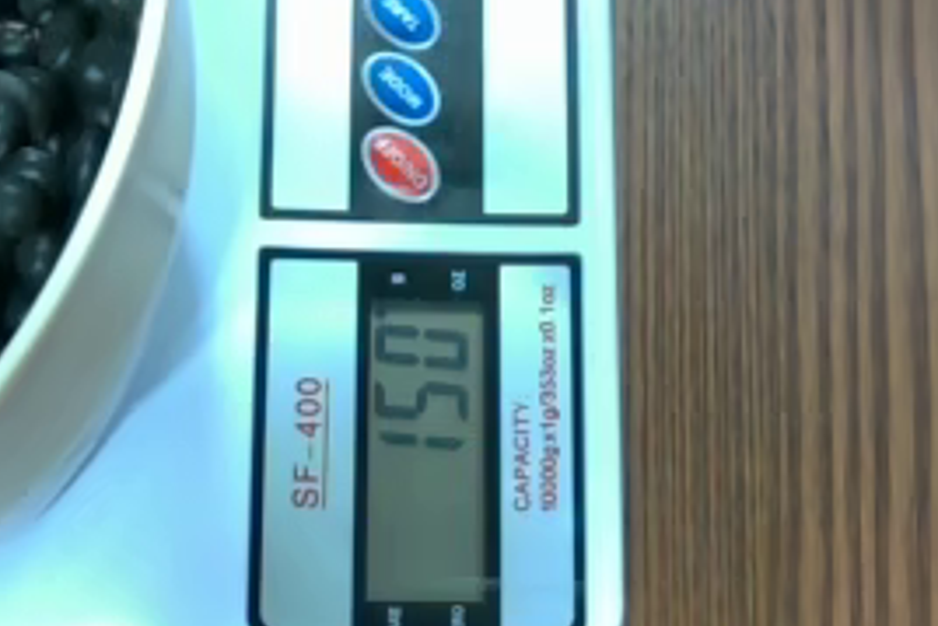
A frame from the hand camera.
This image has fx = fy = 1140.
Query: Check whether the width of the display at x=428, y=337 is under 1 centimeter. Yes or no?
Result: No
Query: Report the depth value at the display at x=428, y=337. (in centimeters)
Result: The display at x=428, y=337 has a depth from the camera of 19.5 centimeters.
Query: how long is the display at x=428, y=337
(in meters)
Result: The physical length of the display at x=428, y=337 comes to roughly 0.051 meters.
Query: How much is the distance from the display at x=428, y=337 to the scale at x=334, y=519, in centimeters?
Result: The distance from the display at x=428, y=337 to the scale at x=334, y=519 is 3.5 centimeters.
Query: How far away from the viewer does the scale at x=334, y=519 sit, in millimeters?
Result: The depth of the scale at x=334, y=519 is 190 millimeters.
